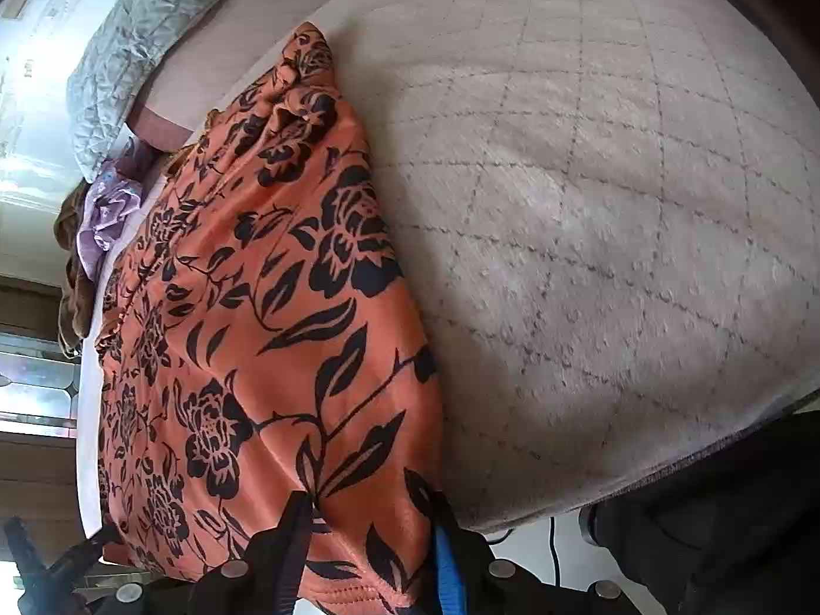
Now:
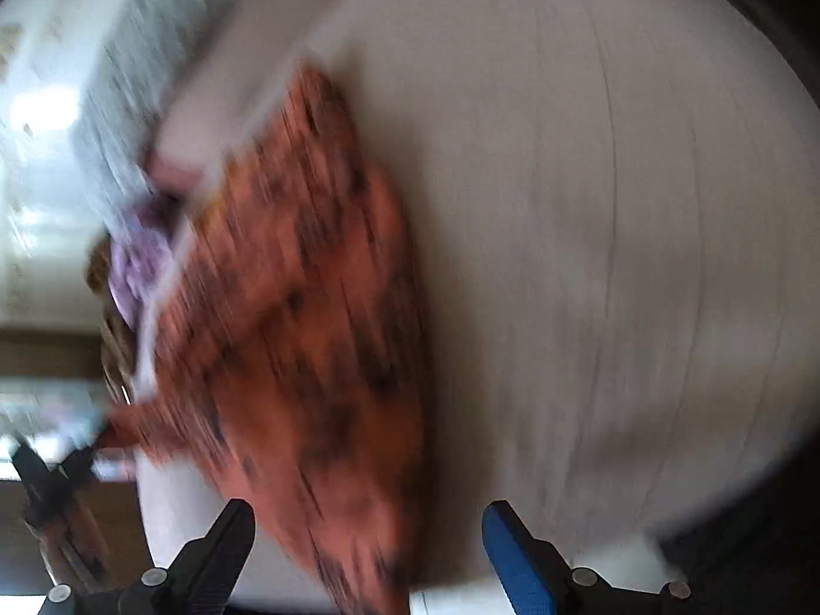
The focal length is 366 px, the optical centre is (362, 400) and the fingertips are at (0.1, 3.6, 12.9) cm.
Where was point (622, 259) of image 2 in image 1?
[578, 170]
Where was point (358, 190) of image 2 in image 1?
[328, 124]
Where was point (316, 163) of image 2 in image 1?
[293, 101]
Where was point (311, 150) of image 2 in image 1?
[291, 91]
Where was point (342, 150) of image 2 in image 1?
[320, 91]
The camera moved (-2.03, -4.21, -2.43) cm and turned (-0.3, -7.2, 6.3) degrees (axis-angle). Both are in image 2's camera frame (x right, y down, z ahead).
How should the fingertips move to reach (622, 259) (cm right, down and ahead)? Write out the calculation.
Same point in image 1: (578, 170)
Lens distortion: too large to triangulate
Depth by eye ≈ 11.9 cm
Right of the camera ≈ 11.2 cm
Down from the camera ≈ -6.1 cm
Offset = (right, down, depth) - fingertips = (11.2, -6.1, 11.9) - (0.1, 3.6, 12.9) = (11.1, -9.7, -1.0) cm
Would the fingertips close on that exact spot? no
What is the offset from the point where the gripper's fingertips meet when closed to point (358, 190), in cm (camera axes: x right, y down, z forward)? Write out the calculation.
Same point in image 1: (328, 124)
Lens distortion: too large to triangulate
Depth by eye ≈ 20.7 cm
Right of the camera ≈ -0.2 cm
Down from the camera ≈ -13.4 cm
Offset = (right, down, depth) - fingertips = (-0.2, -13.4, 20.7) - (0.1, 3.6, 12.9) = (-0.3, -17.0, 7.8) cm
Would the fingertips close on that exact spot? no
